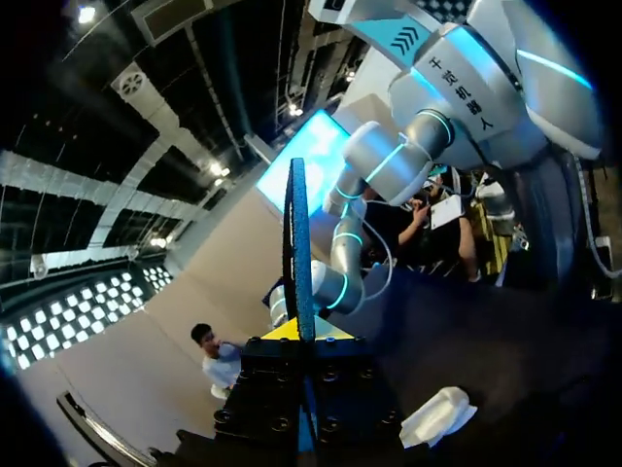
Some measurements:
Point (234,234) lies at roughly 2.42 meters from the camera.
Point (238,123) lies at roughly 5.07 meters from the camera.
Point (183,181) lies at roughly 5.16 meters from the camera.
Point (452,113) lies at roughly 0.35 meters from the camera.
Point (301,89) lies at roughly 5.58 meters from the camera.
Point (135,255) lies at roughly 5.18 meters from the camera.
